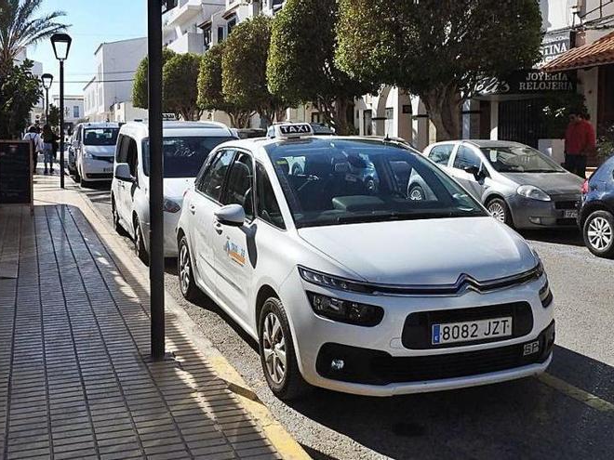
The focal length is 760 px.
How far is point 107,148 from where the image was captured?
22.3 m

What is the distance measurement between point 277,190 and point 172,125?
6.08 metres

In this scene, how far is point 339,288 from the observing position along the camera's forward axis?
432 centimetres

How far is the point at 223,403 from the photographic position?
4.48m

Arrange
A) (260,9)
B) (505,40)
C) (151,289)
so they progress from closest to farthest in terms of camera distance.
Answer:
(151,289), (505,40), (260,9)

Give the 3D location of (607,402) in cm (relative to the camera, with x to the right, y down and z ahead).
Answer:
(186, 107, 476)

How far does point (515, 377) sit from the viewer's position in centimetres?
446

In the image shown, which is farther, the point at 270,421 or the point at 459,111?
the point at 459,111

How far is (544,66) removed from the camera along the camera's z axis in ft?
65.5

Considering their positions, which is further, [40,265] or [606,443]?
[40,265]

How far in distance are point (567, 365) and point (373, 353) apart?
1.96m

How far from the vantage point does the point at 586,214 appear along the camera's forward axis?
10190 millimetres

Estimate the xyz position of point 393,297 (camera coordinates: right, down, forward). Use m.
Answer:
(0.47, 0.37, 4.22)

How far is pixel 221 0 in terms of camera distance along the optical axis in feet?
195

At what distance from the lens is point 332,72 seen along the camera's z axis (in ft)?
78.4

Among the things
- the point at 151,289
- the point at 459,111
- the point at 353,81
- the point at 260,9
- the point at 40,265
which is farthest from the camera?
the point at 260,9

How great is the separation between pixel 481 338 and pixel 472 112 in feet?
71.1

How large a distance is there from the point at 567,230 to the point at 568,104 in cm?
825

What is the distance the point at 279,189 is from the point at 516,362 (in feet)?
6.54

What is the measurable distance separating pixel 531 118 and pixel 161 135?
1818 cm

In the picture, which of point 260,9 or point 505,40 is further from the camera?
point 260,9

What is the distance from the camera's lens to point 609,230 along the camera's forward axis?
32.0 feet

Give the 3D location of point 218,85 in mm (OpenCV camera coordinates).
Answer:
(-4368, -7085, 37462)
